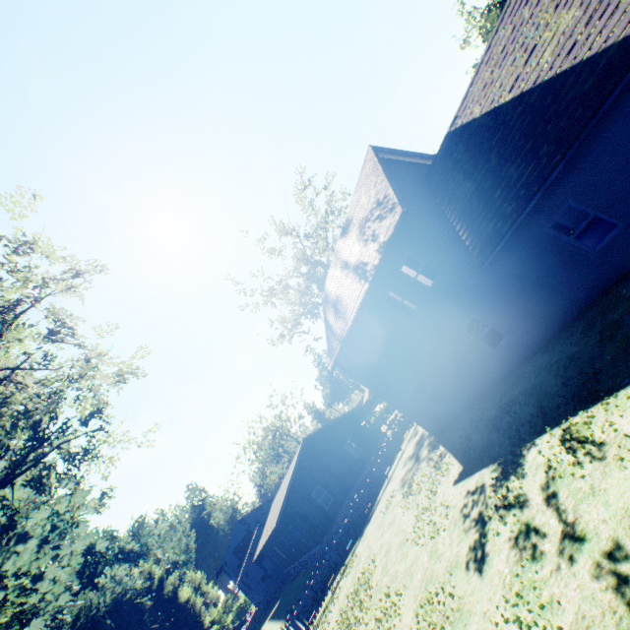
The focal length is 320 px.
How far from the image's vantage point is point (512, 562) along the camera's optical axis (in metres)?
6.32

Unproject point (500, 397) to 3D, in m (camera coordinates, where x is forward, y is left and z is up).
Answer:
(12.34, -7.27, -3.22)

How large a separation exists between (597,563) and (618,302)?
23.3 feet

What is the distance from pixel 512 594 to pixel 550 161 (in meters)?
10.6

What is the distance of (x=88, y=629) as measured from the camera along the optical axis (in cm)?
3584

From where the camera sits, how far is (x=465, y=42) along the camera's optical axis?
121ft

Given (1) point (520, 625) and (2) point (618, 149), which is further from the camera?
(2) point (618, 149)

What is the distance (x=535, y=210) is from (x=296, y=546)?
30700 millimetres

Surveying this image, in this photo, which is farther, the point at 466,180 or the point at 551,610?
the point at 466,180

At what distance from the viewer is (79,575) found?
149 feet

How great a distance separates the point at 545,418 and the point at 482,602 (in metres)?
4.63

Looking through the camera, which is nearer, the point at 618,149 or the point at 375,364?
the point at 618,149

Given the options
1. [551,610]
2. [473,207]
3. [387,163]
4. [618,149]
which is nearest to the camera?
[551,610]

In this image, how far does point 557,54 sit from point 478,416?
40.6ft

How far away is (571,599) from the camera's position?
4742mm

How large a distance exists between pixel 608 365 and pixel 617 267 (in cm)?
396

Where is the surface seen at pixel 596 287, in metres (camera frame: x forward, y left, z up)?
(10.01, -8.93, 0.86)

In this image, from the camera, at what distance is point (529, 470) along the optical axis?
7723 mm

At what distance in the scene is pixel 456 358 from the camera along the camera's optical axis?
47.1 feet

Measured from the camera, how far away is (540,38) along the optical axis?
9.84m

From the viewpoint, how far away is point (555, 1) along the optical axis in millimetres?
9453

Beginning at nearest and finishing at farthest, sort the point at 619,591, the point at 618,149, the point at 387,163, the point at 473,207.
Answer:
the point at 619,591 → the point at 618,149 → the point at 473,207 → the point at 387,163

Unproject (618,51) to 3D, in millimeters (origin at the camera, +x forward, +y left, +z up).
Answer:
(7547, -7276, 6309)
